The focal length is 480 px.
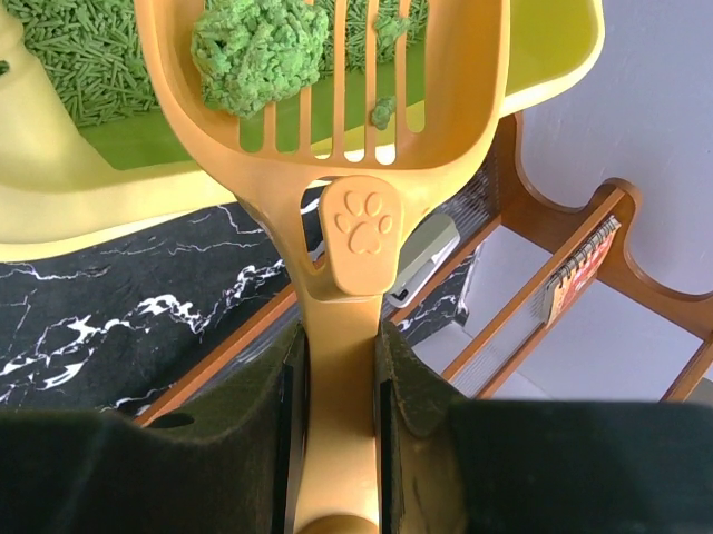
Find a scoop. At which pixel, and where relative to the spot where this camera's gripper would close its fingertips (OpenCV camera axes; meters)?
(338, 233), offset (0.001, -0.027, -0.037)

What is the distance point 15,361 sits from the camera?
0.974 ft

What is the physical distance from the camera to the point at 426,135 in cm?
15.5

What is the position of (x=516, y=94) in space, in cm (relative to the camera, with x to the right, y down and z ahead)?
(8.5, -9.1, 25.3)

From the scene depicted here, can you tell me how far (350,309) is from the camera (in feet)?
0.40

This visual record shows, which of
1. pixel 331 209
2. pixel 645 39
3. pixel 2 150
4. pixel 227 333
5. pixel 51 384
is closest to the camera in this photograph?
pixel 331 209

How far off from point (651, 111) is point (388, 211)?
0.50m

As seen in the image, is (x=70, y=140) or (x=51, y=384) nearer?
(x=70, y=140)

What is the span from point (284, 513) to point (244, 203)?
72mm

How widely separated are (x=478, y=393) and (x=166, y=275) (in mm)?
320

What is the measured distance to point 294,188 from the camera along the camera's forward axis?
12.2 cm

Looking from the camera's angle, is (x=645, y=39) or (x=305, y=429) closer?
(x=305, y=429)

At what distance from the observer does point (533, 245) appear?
62.0cm

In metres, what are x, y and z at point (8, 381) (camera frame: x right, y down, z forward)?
(-0.216, 0.071, 0.301)

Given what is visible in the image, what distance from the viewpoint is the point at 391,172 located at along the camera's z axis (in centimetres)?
12.7

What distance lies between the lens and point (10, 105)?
0.508 feet

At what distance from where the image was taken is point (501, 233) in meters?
0.65

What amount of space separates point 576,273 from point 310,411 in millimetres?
399
